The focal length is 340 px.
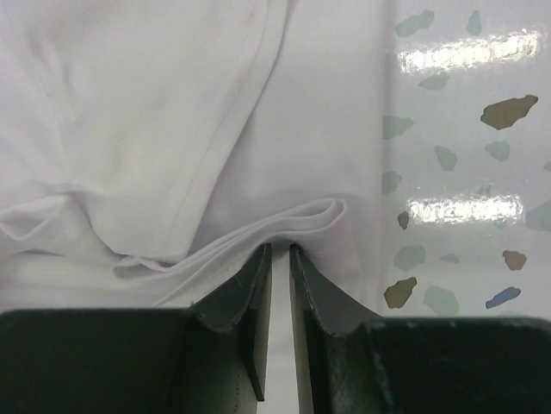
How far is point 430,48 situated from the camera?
0.130 meters

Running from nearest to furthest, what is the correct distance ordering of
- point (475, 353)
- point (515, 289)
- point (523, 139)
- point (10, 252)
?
point (475, 353)
point (523, 139)
point (515, 289)
point (10, 252)

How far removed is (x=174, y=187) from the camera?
0.160m

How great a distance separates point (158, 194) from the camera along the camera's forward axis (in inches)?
6.35

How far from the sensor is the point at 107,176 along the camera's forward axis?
6.47 inches

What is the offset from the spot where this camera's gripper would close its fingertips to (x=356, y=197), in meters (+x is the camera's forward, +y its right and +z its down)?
(0.004, 0.035, -0.025)

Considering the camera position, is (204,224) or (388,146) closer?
(388,146)

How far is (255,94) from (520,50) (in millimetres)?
103

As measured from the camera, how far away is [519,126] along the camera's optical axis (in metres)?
0.132

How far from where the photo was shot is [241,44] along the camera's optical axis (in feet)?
0.464

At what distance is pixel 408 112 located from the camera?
0.458ft

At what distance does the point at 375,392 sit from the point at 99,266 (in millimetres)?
180

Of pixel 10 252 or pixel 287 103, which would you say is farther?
pixel 10 252

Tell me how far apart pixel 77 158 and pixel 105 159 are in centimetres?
1.6

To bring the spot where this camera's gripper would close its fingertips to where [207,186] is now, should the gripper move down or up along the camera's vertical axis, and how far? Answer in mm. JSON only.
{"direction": "up", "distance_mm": 30}

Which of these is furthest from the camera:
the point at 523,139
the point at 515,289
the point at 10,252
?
the point at 10,252

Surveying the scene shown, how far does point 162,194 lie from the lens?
0.161 m

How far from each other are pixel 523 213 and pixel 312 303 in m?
0.115

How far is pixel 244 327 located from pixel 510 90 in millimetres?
134

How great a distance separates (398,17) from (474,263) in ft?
0.364

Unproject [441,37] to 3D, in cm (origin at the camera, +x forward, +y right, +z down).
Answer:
(12.8, 6.1, -6.7)

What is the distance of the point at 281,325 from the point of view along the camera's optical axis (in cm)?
18.1

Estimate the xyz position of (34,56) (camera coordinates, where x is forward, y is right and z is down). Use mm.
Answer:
(159, -118, -74)

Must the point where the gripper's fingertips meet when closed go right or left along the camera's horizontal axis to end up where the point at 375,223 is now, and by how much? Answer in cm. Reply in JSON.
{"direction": "right", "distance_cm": 4.5}

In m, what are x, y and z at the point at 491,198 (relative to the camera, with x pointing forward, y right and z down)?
(0.144, 0.089, -0.006)

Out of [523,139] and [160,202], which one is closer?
[523,139]

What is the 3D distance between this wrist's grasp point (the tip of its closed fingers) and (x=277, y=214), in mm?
21
